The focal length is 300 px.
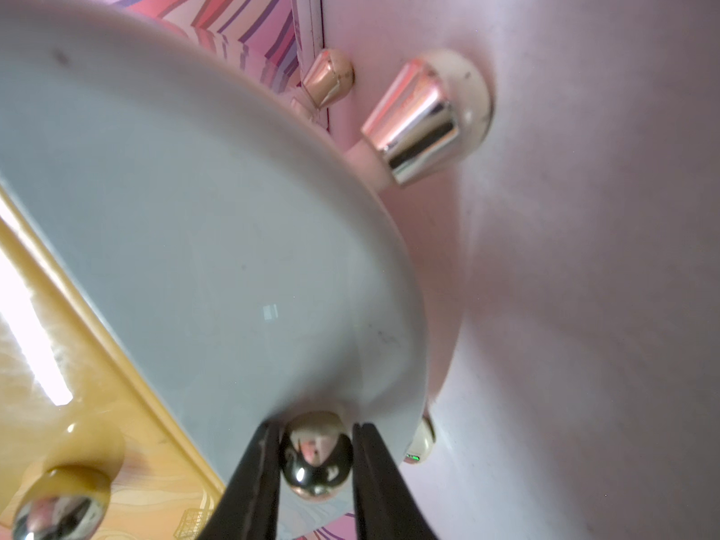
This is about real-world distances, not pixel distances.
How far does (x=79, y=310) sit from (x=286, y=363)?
0.167 ft

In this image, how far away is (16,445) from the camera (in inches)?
3.08

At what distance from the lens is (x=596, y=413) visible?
0.073 metres

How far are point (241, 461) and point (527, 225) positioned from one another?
0.290 feet

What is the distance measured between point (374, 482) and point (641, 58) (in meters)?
0.088

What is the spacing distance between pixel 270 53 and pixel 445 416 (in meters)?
0.320

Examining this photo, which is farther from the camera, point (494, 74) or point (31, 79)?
point (494, 74)

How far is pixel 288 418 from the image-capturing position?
0.092 meters

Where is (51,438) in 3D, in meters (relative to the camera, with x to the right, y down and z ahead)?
(-0.093, 0.048, 0.080)

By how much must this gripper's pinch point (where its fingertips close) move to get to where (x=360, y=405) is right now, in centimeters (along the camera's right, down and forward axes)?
(1.1, -1.0, 0.4)

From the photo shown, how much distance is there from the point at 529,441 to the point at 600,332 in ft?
0.155

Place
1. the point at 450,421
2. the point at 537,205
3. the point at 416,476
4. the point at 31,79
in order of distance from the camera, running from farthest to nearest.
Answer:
1. the point at 416,476
2. the point at 450,421
3. the point at 537,205
4. the point at 31,79

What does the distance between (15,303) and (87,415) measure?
40 mm

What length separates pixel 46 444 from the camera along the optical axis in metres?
0.081

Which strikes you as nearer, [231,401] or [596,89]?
[596,89]

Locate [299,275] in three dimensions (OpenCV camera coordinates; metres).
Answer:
(-0.015, 0.001, 0.073)

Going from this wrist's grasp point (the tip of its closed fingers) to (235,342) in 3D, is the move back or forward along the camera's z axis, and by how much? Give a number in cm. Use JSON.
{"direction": "back", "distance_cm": 1.7}

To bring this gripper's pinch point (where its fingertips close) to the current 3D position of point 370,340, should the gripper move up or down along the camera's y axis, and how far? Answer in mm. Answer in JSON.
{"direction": "up", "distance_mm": 32}

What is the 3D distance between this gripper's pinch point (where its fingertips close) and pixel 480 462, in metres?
0.076

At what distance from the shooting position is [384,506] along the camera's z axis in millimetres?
67

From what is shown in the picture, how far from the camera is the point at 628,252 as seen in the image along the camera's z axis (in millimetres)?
59

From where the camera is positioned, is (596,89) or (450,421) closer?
(596,89)

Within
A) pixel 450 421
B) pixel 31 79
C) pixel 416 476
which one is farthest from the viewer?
pixel 416 476

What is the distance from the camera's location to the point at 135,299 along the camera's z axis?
0.064 meters

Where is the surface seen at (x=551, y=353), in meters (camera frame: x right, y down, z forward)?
(0.046, 0.019, 0.081)

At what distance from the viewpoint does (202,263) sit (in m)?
0.064

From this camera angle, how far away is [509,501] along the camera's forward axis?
4.64 inches
